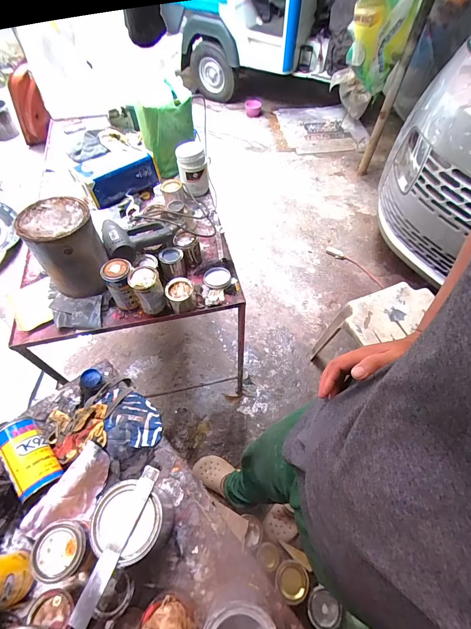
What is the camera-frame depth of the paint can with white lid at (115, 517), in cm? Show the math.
Opposite edges: (129, 479), (129, 566)
Physical size across the view ~ 14.3 cm
Apparent size = 566 - 479 = 87 px
Focal length ~ 300 px
Distance from the camera = focal length * physical size / apparent size = 300 * 14.3 / 87 = 49.3 cm
